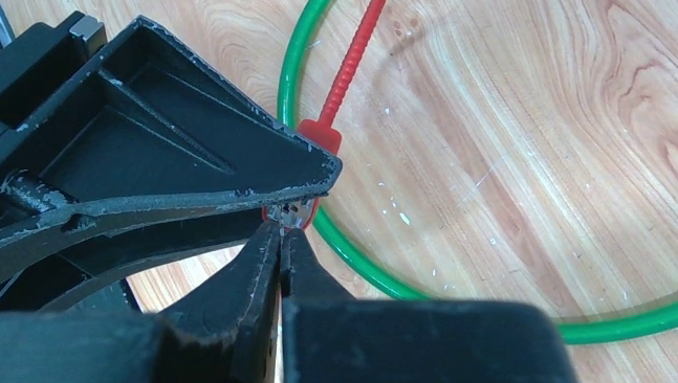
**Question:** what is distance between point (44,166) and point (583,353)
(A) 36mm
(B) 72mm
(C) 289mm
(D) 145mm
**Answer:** C

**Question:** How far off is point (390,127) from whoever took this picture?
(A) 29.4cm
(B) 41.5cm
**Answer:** A

